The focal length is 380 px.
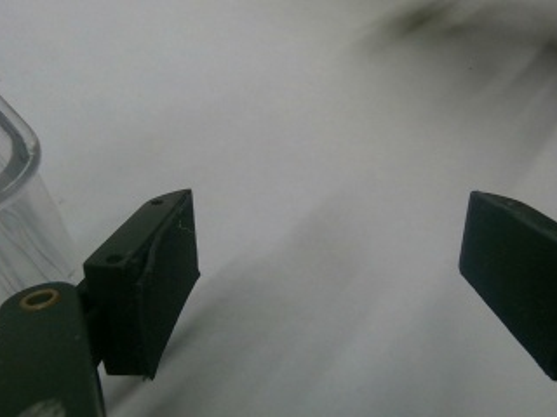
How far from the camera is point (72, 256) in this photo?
127mm

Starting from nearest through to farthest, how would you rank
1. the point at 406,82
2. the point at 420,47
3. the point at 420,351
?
the point at 420,351, the point at 406,82, the point at 420,47

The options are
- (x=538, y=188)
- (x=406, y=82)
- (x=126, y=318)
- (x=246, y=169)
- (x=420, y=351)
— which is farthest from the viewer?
(x=406, y=82)

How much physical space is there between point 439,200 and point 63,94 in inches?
6.72

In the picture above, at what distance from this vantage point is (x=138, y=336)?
0.072 metres

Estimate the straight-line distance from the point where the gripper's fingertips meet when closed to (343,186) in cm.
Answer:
5.7

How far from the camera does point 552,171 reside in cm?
19.8

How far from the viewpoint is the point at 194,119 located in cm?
16.8

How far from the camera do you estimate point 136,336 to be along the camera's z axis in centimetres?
7.2

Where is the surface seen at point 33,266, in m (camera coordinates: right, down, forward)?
(-0.077, 0.019, 0.122)

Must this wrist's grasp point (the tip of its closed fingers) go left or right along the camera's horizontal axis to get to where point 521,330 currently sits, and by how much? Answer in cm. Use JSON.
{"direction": "right", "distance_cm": 3.5}

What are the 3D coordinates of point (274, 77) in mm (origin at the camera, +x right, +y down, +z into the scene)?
(-2, -67, 191)

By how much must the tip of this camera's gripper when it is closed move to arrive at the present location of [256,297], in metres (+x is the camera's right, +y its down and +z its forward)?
(-0.021, 0.029, 0.021)

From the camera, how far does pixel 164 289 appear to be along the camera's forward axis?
0.083m

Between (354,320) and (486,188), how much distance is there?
10.1 centimetres

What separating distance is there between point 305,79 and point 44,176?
127 millimetres

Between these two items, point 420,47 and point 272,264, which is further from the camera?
point 420,47

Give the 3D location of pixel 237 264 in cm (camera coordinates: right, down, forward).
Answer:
(-1.5, 2.0, 13.7)

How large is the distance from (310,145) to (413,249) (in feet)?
0.212

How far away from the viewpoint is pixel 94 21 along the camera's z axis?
0.612 ft

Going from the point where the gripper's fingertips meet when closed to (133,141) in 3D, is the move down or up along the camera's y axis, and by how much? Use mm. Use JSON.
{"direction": "up", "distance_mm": 29}

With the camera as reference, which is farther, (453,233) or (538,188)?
(538,188)

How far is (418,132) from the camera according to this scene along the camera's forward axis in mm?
192

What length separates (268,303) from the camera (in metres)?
0.132

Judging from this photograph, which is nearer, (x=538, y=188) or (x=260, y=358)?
(x=260, y=358)

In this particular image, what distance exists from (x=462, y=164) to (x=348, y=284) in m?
0.094

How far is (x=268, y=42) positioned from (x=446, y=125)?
0.346 feet
